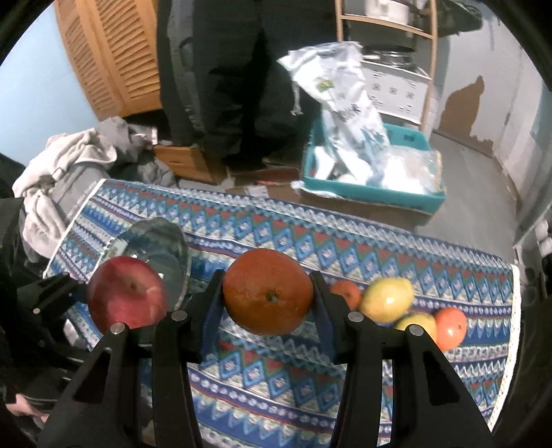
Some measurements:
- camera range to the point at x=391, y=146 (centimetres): 39.6
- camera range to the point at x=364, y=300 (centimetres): 24.5
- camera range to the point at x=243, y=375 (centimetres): 23.1
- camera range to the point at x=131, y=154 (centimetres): 75.5
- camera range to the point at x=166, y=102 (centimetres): 54.5
